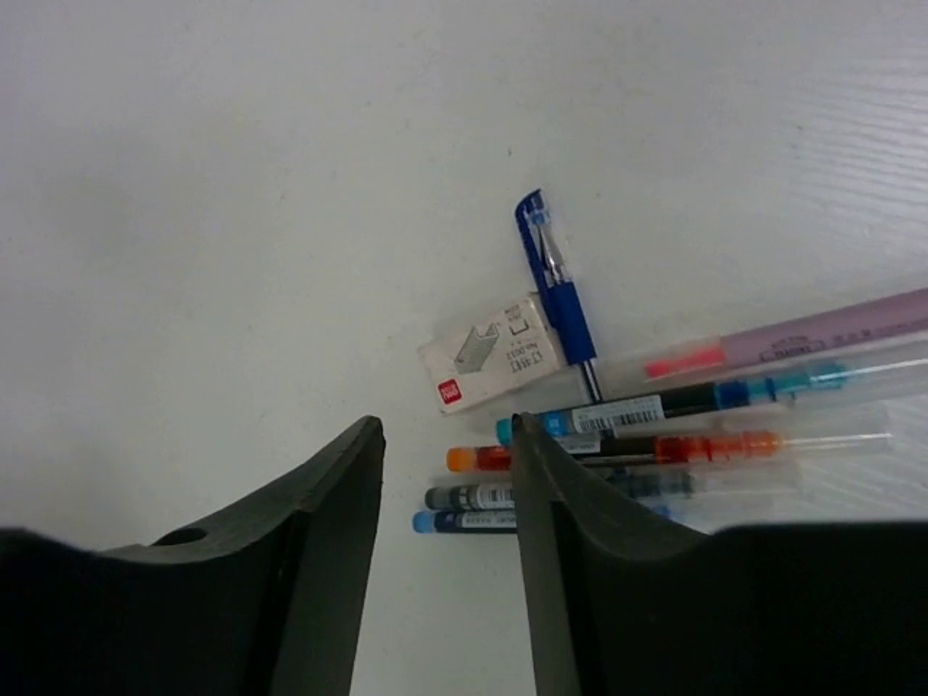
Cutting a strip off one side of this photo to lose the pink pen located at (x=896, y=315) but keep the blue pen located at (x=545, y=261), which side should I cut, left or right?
Right.
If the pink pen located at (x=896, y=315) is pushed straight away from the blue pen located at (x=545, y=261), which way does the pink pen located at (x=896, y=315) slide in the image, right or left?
Right.
